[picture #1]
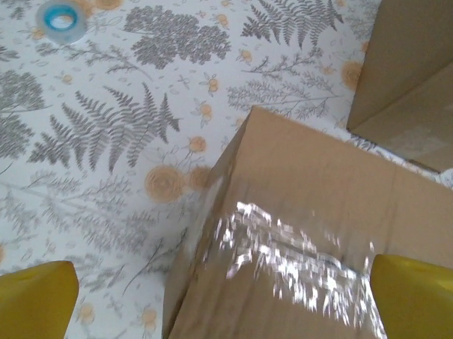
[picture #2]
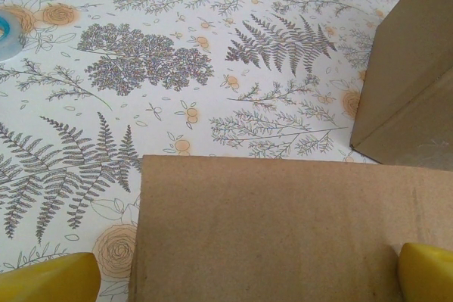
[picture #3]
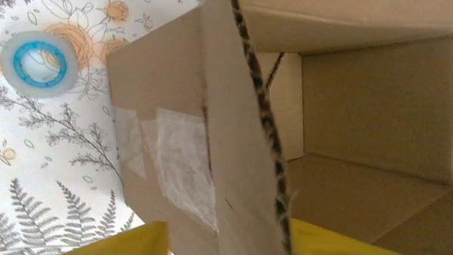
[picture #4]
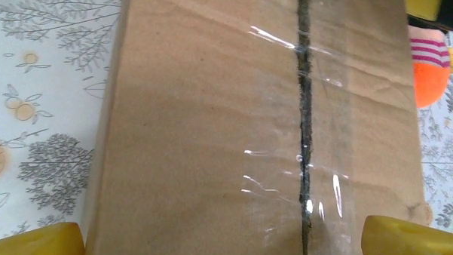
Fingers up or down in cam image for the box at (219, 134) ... up
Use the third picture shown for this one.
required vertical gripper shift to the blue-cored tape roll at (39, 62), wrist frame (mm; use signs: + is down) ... -20
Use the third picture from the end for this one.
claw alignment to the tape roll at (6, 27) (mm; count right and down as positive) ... (-207, -62)
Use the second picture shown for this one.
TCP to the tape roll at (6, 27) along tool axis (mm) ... 210
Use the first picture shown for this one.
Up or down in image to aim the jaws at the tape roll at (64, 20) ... up
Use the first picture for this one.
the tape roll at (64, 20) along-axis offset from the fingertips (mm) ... 303
